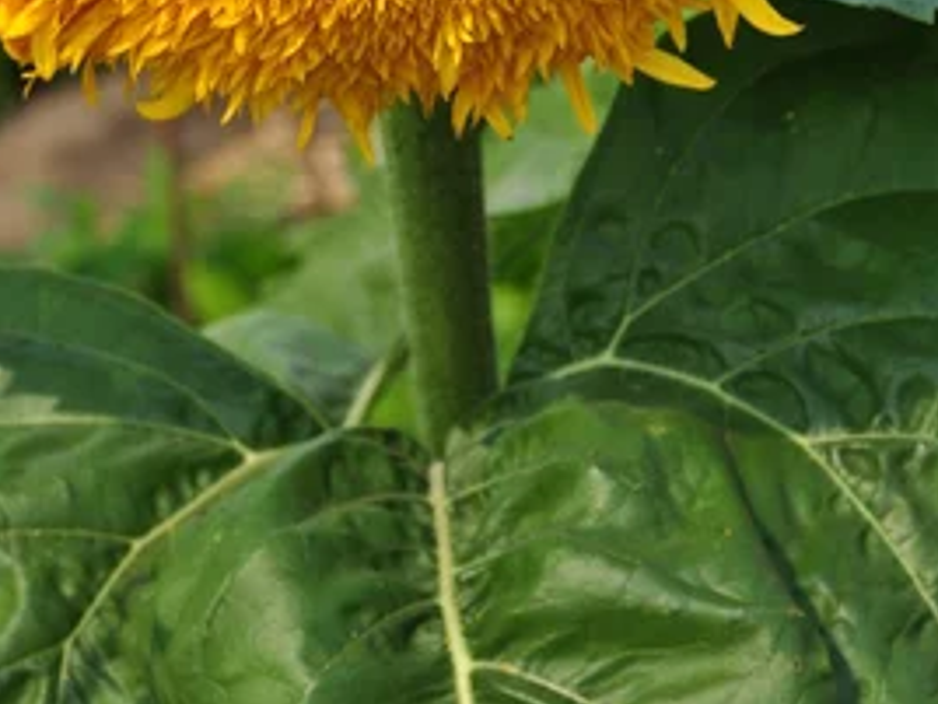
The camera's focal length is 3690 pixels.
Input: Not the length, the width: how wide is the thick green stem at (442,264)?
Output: My estimate is 2.0 cm.
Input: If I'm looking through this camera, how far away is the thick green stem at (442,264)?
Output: Close to 85.9 cm.
